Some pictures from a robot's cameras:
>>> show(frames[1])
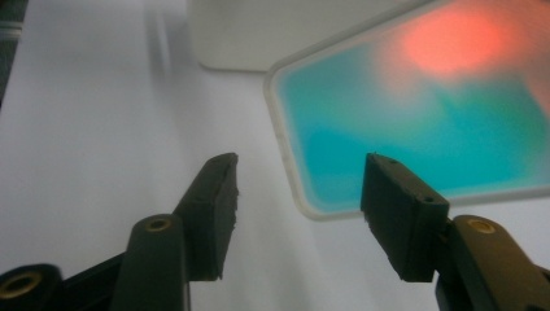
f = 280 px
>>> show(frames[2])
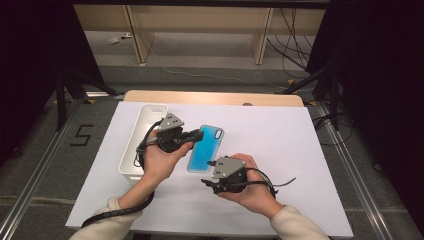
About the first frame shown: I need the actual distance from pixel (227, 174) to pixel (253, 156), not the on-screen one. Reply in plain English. My estimate is 12.6 cm.
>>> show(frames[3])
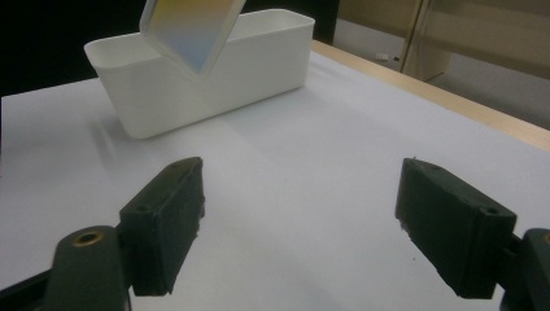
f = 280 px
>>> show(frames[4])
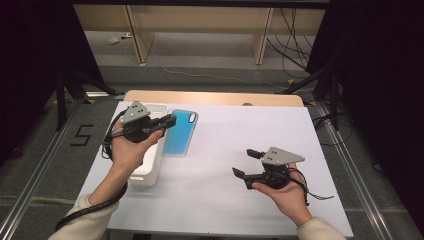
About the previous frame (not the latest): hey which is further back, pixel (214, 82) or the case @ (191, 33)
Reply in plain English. Looks like pixel (214, 82).
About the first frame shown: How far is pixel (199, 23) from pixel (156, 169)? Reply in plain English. 11.2 cm
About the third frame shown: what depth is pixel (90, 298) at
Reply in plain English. Close to 4.7 cm.
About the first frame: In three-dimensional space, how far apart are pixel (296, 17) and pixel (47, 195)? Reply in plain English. About 20.5 cm, straight-line.
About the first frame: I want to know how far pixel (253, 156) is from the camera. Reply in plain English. 21.6 cm from the camera.
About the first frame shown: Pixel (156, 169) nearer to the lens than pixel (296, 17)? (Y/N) Y
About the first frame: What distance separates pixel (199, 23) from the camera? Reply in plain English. Roughly 21.0 cm from the viewpoint.
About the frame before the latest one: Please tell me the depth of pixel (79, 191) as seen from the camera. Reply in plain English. Estimated at 26.9 cm.
